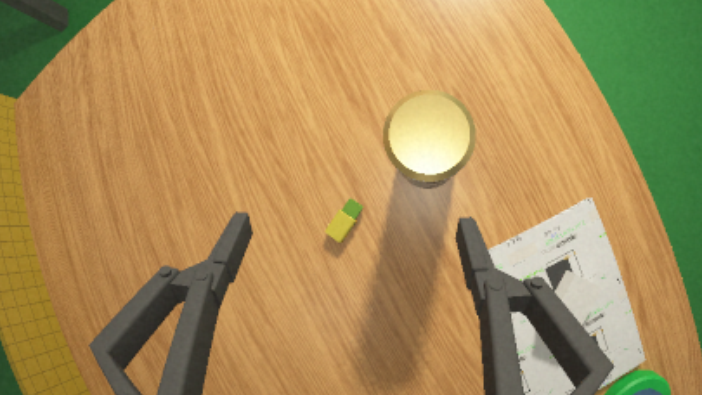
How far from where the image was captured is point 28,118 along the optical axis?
0.454m

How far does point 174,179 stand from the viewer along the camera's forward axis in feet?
1.259

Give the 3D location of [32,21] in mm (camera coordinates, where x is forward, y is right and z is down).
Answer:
(1581, -2079, -1010)

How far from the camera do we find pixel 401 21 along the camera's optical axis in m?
0.336

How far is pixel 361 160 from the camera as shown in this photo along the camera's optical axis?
343 millimetres

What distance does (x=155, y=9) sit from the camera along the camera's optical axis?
39.9 cm

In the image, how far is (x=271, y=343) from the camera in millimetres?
360

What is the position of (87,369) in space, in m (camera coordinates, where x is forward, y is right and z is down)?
(0.420, -0.390, 0.263)

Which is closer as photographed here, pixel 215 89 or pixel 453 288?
pixel 453 288

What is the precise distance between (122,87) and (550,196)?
507mm

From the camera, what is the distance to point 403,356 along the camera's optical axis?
334 mm

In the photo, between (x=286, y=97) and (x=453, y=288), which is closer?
(x=453, y=288)

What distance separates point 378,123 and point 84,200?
40.1cm

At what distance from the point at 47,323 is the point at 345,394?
1.476 ft

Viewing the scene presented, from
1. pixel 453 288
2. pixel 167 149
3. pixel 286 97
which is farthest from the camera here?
pixel 167 149

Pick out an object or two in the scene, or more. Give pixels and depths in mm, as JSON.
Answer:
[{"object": "can", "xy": [429, 137], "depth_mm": 199}, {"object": "book", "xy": [609, 319], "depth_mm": 285}, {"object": "plug", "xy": [344, 220], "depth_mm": 332}, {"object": "block", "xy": [578, 295], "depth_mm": 273}]

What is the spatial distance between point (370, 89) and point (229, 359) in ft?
1.047

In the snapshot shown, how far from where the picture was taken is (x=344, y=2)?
34.8 centimetres
